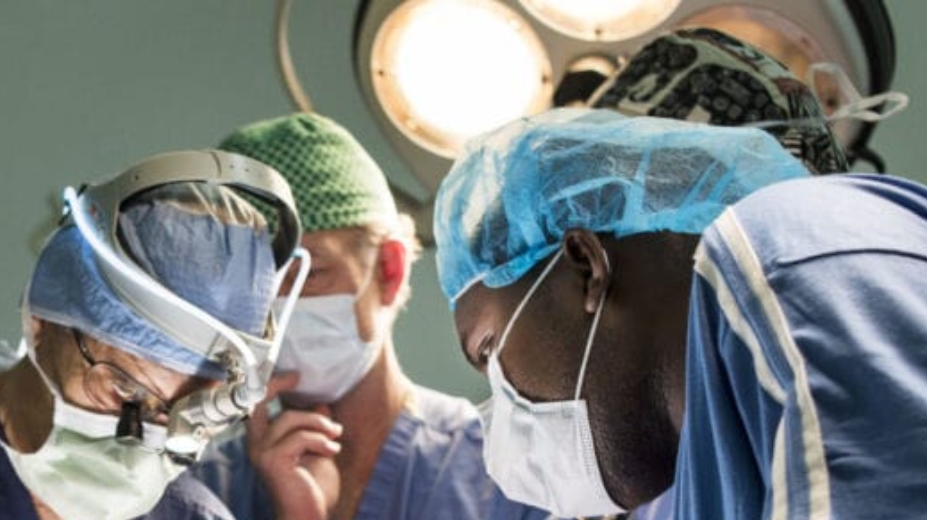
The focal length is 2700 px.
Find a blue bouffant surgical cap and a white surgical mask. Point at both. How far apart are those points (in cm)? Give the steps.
Blue bouffant surgical cap: pixel (588, 186), depth: about 161.4 cm
White surgical mask: pixel (545, 438), depth: about 166.6 cm
Gap across the image: about 14.8 cm
Depth gap = 166.6 - 161.4 = 5.2 cm
Straight-line distance = sqrt(gap across the image^2 + depth gap^2) = sqrt(14.8^2 + 5.2^2) = 15.7 cm
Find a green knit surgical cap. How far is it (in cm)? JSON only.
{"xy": [320, 170], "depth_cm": 230.6}
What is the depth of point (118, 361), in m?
1.958
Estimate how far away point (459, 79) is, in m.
2.203
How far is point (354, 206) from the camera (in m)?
2.310
